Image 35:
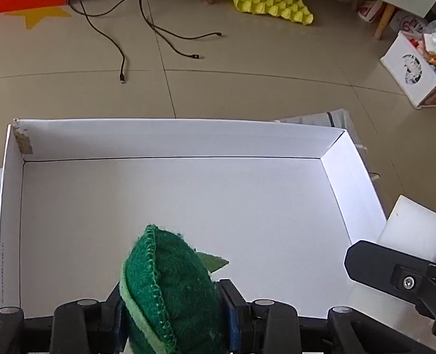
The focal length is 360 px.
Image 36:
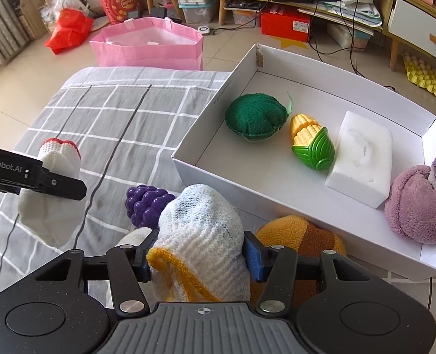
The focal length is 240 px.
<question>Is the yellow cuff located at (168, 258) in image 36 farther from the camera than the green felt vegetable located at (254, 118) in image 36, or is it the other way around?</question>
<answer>The green felt vegetable is deeper.</answer>
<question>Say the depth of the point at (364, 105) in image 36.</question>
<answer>Somewhere near 290 mm.</answer>
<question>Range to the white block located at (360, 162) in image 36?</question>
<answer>Maybe 211 mm.</answer>
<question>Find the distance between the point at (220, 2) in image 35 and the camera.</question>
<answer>It's about 1090 mm away.</answer>
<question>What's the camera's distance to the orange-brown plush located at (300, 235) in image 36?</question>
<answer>The camera is 169 mm from the orange-brown plush located at (300, 235) in image 36.</answer>
